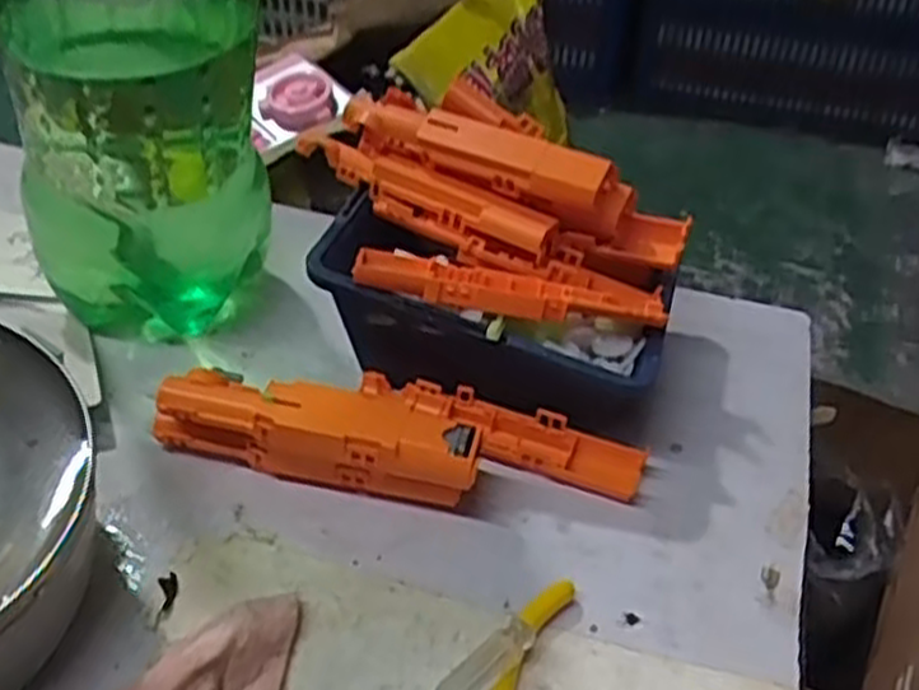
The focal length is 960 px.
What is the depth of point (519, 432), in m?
0.37
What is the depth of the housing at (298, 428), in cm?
35.4
